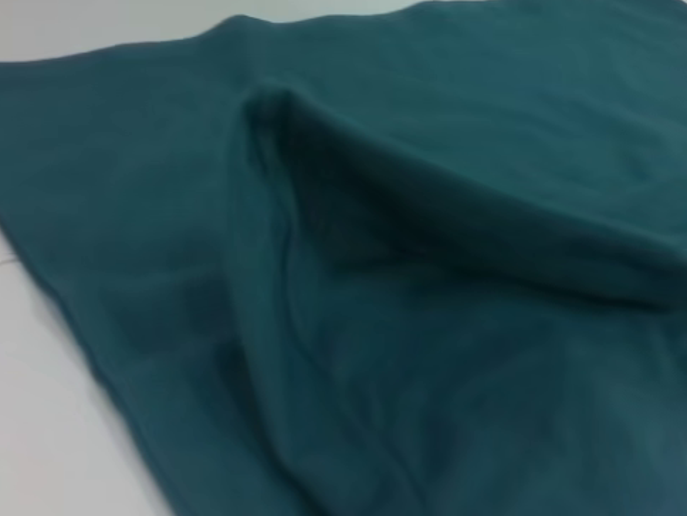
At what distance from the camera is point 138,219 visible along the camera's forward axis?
13.72 inches

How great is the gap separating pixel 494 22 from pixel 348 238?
304 millimetres

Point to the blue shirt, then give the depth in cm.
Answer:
(457,316), 32.0 cm

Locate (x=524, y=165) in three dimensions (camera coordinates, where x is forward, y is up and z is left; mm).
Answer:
(420, 45, -88)

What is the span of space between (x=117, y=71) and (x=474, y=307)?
0.788 feet

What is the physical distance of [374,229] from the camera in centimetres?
32.8

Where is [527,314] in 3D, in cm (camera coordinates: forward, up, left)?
(32.6, -2.1, -6.9)

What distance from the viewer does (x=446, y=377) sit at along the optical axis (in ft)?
0.964

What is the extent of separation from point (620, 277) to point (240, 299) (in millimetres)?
143

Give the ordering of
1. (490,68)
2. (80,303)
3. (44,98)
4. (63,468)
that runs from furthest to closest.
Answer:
(490,68)
(44,98)
(80,303)
(63,468)

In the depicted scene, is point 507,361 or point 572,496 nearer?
point 572,496

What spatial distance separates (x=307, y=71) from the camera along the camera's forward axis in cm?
47.9

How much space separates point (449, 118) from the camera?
0.451m

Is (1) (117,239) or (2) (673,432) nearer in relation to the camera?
(2) (673,432)

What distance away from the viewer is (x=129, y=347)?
11.35 inches

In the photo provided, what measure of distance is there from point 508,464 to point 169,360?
4.45 inches

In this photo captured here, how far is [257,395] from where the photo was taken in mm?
277

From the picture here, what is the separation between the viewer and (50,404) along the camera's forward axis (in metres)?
0.268
